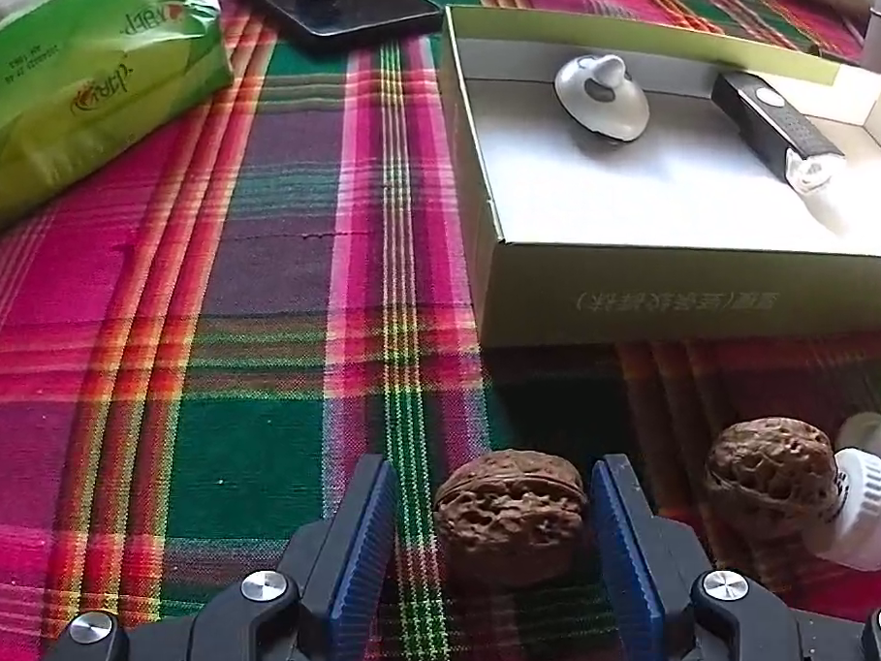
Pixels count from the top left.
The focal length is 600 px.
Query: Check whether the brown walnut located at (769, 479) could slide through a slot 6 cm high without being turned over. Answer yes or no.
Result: yes
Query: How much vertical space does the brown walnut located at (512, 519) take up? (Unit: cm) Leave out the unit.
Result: 2.3
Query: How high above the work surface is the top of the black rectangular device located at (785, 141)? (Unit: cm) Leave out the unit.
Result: 2.4
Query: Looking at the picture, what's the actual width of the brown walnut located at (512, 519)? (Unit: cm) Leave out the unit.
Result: 2.8
